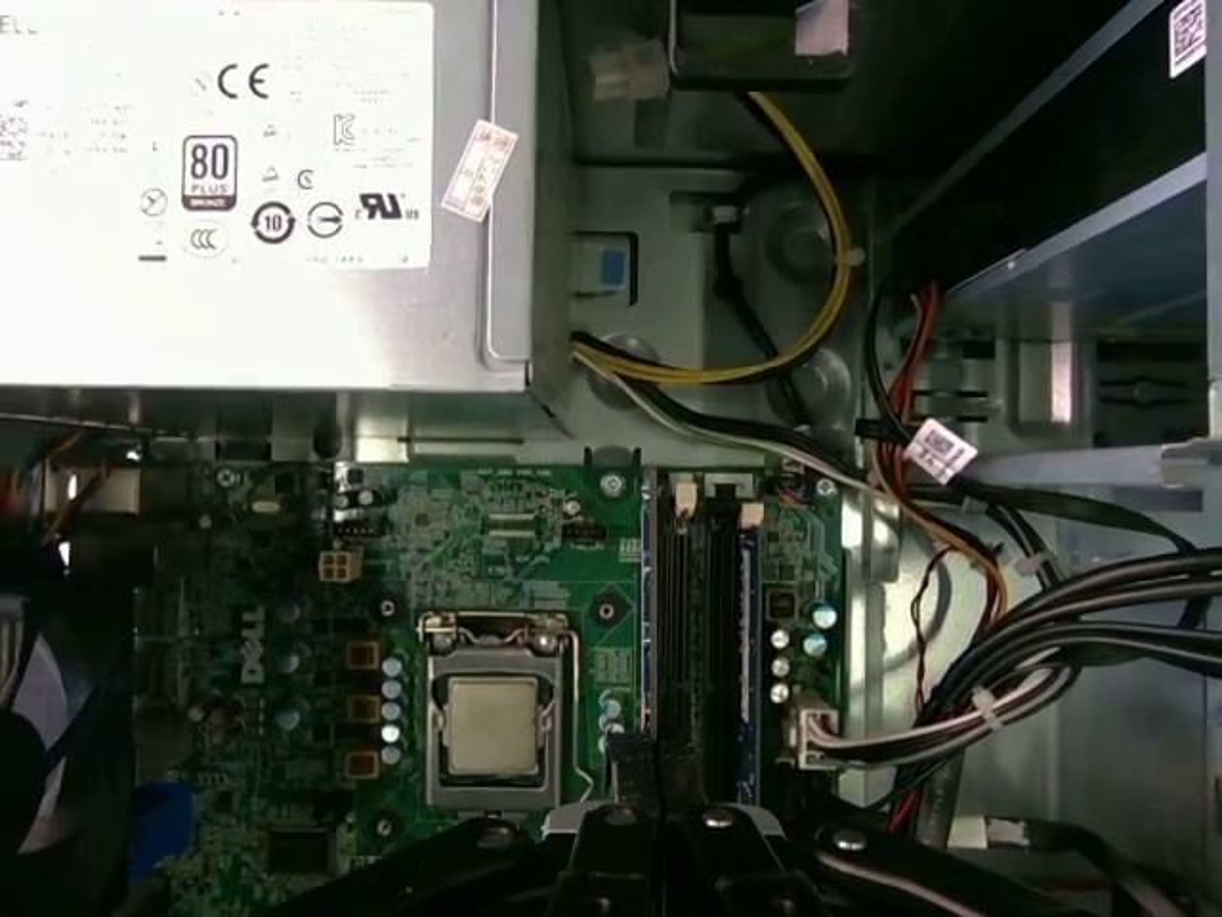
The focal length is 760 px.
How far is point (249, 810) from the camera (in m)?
0.256
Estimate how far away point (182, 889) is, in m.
0.255
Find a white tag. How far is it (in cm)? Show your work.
Pixel: (485, 157)
Opposite edges: (461, 215), (498, 129)
Span in pixels = √((498 − 461)² + (215 − 129)²) = 94 px
Physical span ≈ 1.5 cm
Distance from the camera = focal length × physical span / span in pixels = 760 × 1.5 / 94 = 12.1 cm
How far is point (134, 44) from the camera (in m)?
0.119
